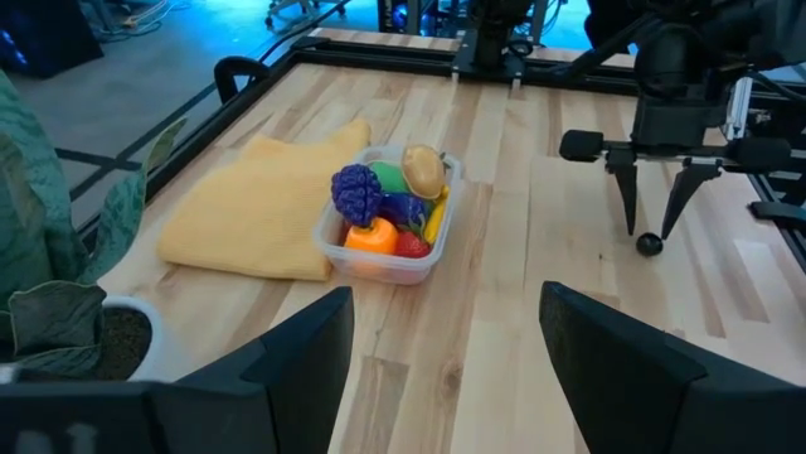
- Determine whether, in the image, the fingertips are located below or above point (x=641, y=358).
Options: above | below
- above
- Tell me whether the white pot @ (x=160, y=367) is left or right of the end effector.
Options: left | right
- left
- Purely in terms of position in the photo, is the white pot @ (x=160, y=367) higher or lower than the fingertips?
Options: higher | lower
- lower
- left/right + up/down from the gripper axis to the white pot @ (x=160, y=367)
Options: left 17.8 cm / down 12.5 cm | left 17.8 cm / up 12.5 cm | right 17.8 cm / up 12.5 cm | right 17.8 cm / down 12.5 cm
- left 17.8 cm / down 12.5 cm
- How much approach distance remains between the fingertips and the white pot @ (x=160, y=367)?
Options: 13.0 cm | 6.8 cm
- 13.0 cm
